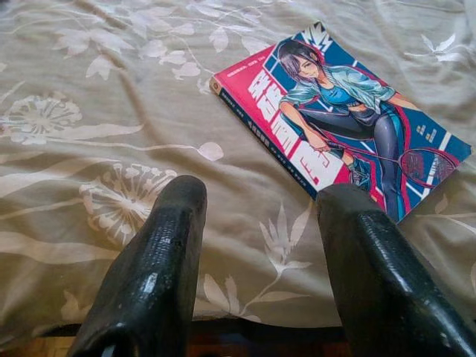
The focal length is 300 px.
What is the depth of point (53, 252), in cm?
21.1
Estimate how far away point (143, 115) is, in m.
0.262
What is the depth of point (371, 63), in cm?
33.0
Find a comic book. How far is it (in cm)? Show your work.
Pixel: (336, 126)
Endpoints: (251, 56), (423, 198)
Size in pixels = √((423 − 251)² + (198 − 56)²) = 223 px
Actual size ≈ 20.3 cm
Distance = focal length × actual size / size in pixels = 300 × 20.3 / 223 = 27.3 cm
